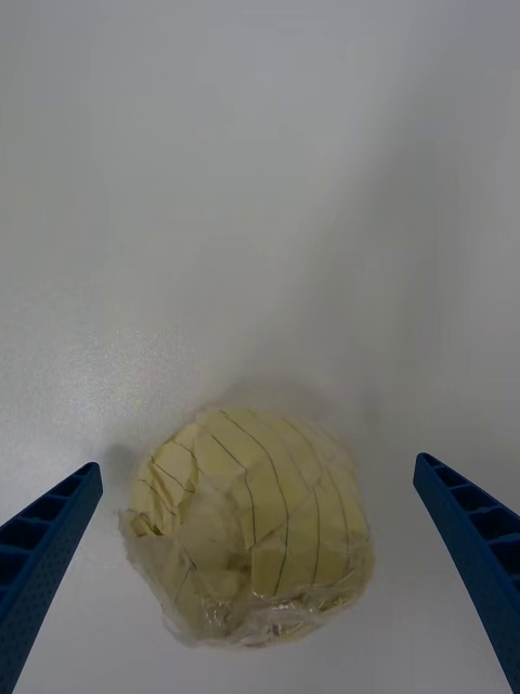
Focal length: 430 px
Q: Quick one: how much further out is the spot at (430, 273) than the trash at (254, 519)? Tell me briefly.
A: Estimated 5.8 centimeters.
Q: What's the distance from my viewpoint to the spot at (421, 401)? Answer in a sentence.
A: The spot at (421, 401) sits about 15.5 centimeters away.
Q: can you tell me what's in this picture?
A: a crumpled ball of pale yellow lined paper covered in clear plastic or tape sits on a plain whitish surface between two blue gripper fingers.
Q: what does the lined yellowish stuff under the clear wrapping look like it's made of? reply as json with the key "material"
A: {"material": "paper"}
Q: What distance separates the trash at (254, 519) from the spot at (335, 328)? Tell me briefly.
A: Somewhere around 7.9 centimeters.
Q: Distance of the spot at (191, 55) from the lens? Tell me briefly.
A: Looks like 14.8 centimeters.
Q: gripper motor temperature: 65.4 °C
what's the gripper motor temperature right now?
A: 65.4 °c
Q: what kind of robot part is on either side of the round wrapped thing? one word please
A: fingers
